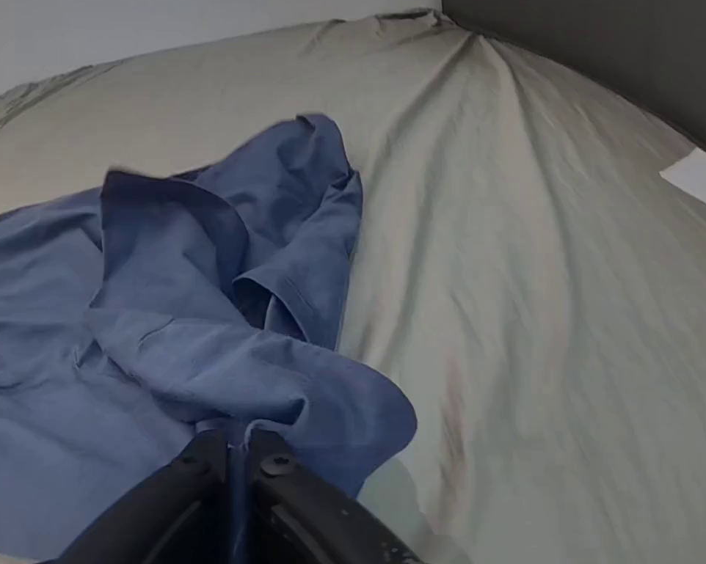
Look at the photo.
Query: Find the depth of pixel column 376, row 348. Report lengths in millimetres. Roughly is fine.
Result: I'd estimate 253 millimetres.
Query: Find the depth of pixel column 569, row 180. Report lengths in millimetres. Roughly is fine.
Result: I'd estimate 389 millimetres.
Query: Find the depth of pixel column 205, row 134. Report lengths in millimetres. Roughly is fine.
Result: I'd estimate 483 millimetres.
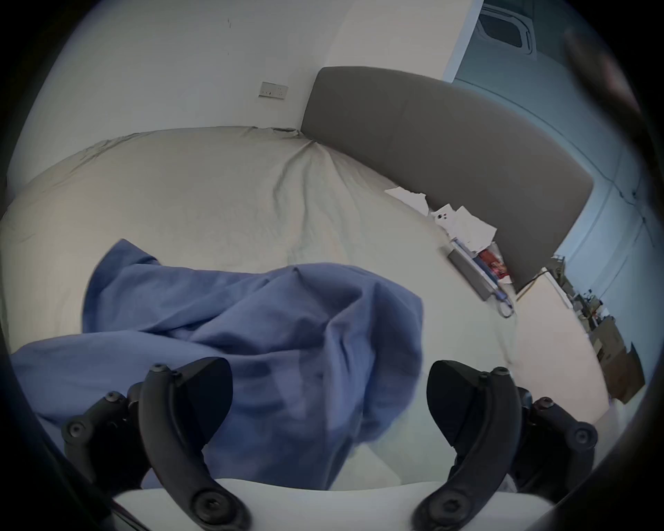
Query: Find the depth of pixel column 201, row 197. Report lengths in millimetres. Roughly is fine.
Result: I'd estimate 279 millimetres.
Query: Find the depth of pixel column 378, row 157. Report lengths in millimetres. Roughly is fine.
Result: I'd estimate 771 millimetres.
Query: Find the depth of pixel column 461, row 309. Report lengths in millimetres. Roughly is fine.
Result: I'd estimate 296 millimetres.
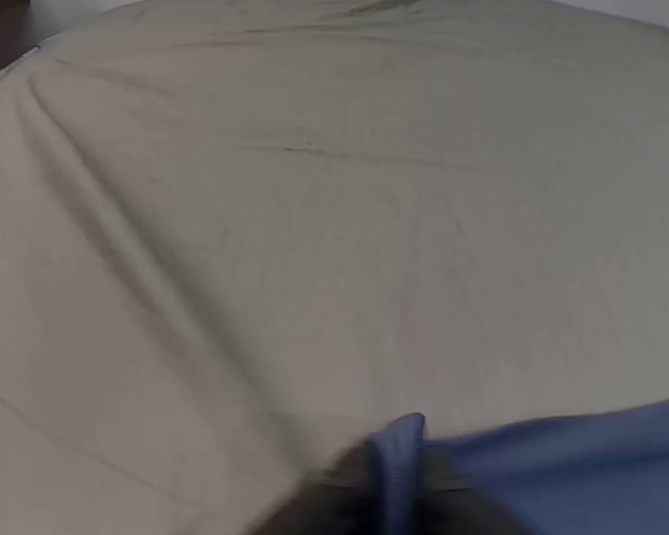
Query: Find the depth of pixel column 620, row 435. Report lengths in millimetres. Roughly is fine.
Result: I'd estimate 119 millimetres.
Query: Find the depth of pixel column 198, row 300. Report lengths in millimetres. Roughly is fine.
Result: I'd estimate 171 millimetres.
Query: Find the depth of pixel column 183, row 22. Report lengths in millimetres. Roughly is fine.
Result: I'd estimate 587 millimetres.
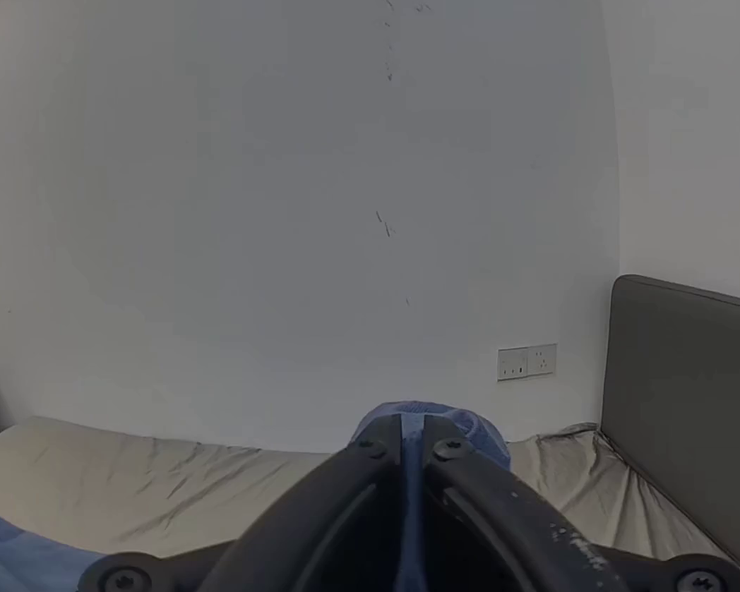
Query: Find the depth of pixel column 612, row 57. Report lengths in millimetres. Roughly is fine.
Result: I'd estimate 888 millimetres.
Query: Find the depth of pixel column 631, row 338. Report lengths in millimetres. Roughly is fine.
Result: I'd estimate 891 millimetres.
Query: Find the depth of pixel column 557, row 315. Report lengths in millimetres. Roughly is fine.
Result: I'd estimate 1046 millimetres.
